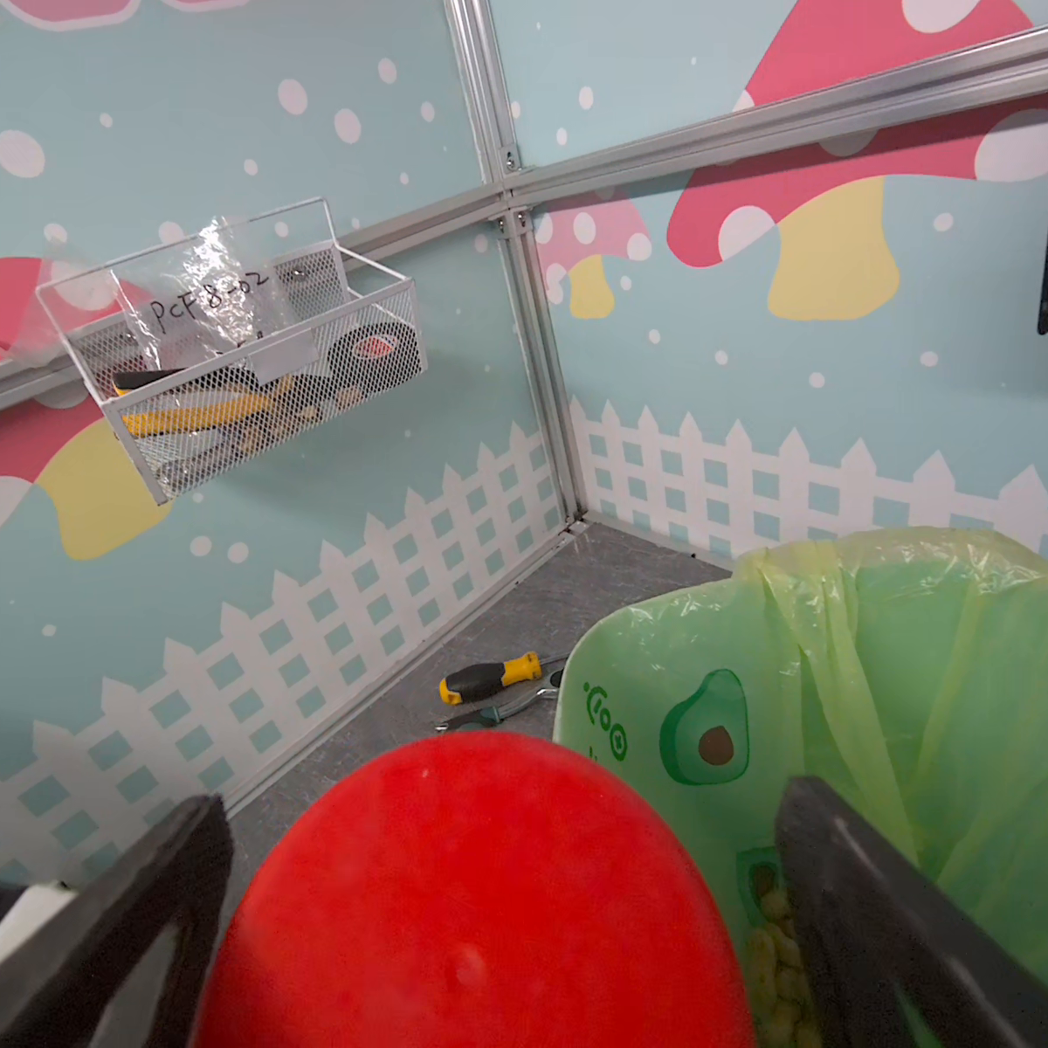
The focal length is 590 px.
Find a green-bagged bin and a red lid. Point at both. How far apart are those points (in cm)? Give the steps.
Green-bagged bin: at (908, 664), depth ≈ 27.7 cm
Red lid: at (478, 900), depth ≈ 7.4 cm
Difference in the image plane ≈ 20.1 cm
Depth difference = 27.7 - 7.4 = 20.3 cm
Straight-line distance = sqrt(difference in the image plane^2 + depth difference^2) = sqrt(20.1^2 + 20.3^2) = 28.6 cm
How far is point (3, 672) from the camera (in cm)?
51.4
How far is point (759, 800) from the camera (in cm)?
30.6
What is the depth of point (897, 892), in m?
0.070
